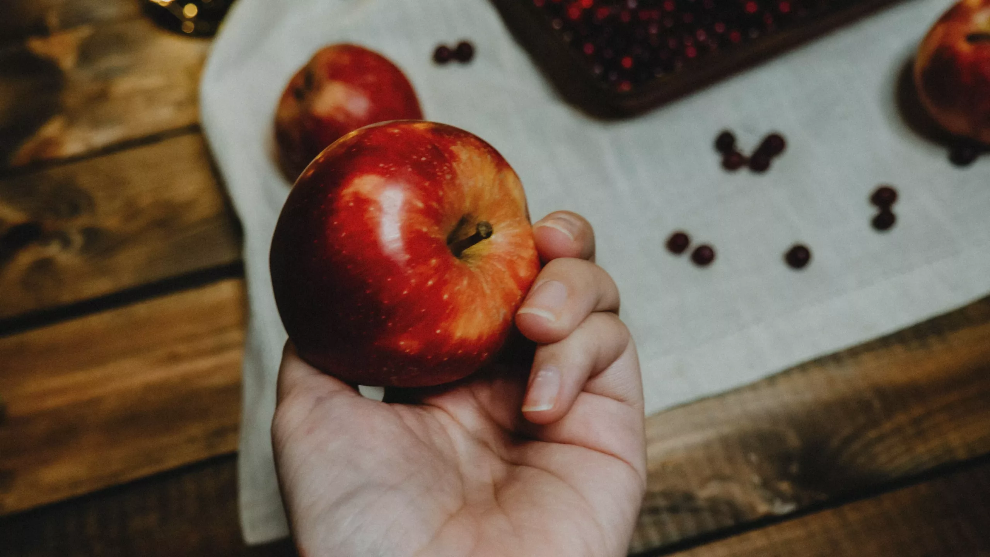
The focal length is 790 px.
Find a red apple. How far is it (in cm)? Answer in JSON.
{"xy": [402, 256], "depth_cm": 19.6}
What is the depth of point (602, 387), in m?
0.238
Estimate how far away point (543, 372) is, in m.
0.212
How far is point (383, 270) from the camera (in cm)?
19.6
